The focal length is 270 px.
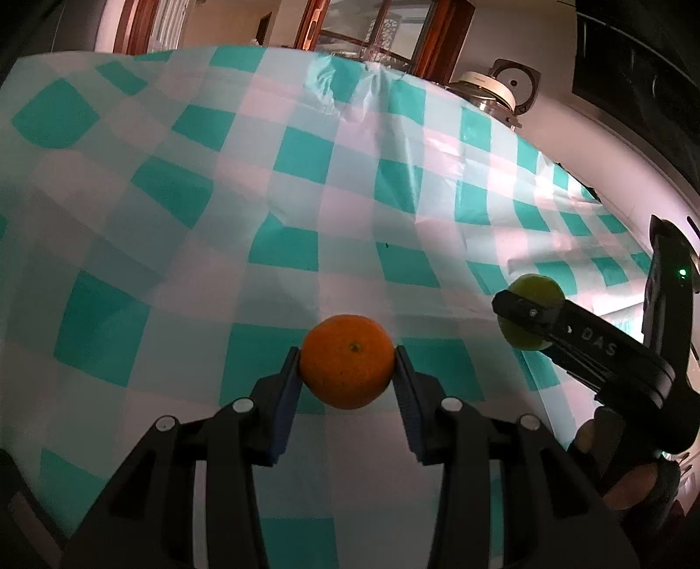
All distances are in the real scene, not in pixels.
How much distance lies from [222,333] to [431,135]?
0.31 m

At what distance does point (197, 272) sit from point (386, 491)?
174mm

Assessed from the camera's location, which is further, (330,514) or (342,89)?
(342,89)

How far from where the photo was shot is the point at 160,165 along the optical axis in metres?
0.13

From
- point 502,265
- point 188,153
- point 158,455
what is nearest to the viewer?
point 158,455

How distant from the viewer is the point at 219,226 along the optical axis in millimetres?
174

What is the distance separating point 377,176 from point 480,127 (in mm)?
177

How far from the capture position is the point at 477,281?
26.2 centimetres

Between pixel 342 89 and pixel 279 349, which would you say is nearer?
pixel 279 349

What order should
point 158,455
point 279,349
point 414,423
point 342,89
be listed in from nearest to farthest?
1. point 158,455
2. point 414,423
3. point 279,349
4. point 342,89

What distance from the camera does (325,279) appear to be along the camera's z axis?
201 millimetres

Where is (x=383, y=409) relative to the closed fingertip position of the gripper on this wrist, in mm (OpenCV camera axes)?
(19, 32, 7)

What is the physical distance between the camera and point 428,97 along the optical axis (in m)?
0.26

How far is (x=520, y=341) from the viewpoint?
158 mm

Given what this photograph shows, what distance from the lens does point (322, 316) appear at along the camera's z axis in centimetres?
17.5

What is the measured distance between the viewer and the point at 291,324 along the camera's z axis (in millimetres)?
164

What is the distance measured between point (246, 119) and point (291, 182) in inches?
3.39

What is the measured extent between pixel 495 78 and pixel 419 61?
56.9cm

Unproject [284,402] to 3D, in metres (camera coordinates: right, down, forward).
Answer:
(-0.022, 0.038, 0.083)

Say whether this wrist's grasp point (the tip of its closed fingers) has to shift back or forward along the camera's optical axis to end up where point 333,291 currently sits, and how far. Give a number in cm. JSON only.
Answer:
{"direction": "forward", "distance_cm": 6.4}

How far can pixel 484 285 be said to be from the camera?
0.857ft

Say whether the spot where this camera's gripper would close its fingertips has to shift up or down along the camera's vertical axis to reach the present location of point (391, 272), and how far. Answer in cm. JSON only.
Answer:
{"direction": "up", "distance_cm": 4.9}

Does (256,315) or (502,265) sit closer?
(256,315)

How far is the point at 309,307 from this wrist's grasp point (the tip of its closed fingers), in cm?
5.7

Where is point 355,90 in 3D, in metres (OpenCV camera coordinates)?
(0.007, -0.221, 0.244)

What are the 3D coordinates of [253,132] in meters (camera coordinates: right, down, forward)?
(-0.094, -0.155, 0.226)

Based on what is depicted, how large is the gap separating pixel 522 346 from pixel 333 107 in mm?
297
